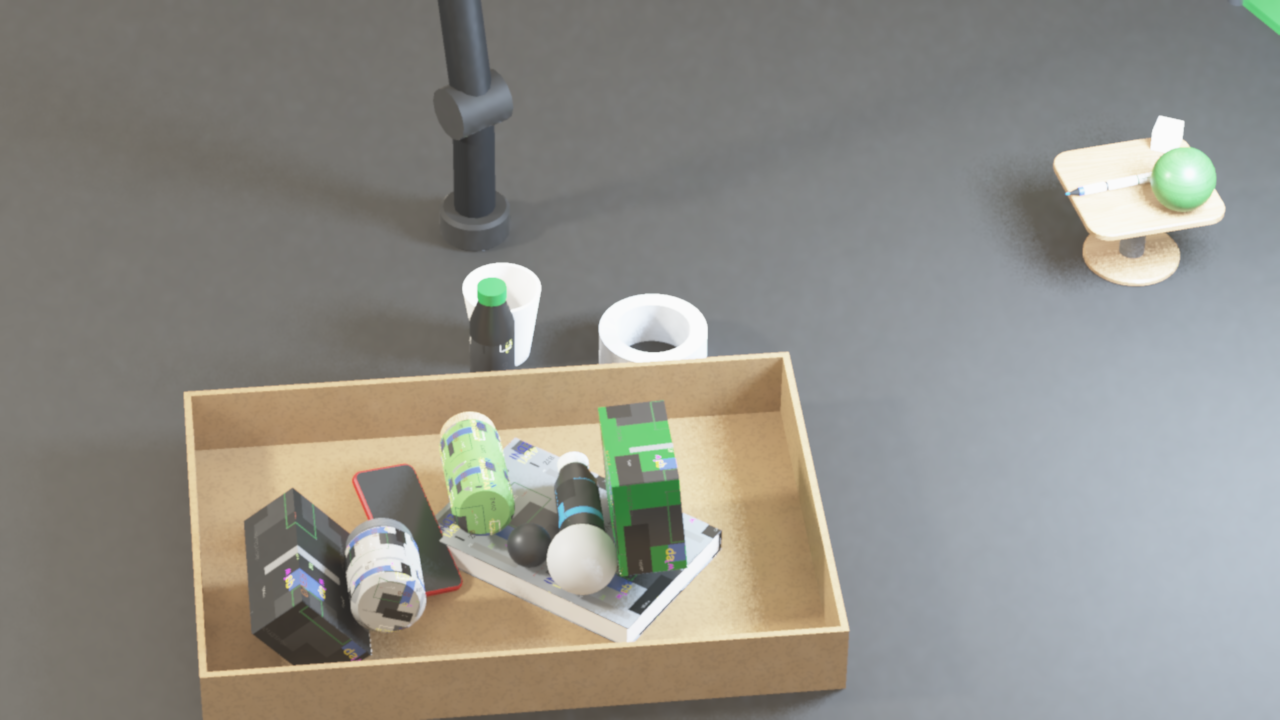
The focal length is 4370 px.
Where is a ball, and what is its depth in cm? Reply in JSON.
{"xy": [582, 559], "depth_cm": 410.6}
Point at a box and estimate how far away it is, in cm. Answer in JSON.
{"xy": [301, 584], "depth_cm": 402.9}
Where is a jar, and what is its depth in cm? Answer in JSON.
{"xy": [384, 576], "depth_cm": 403.8}
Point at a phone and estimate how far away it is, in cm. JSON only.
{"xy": [416, 514], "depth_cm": 421.1}
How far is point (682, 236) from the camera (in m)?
4.611
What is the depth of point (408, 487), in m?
4.224
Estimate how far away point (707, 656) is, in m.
4.053
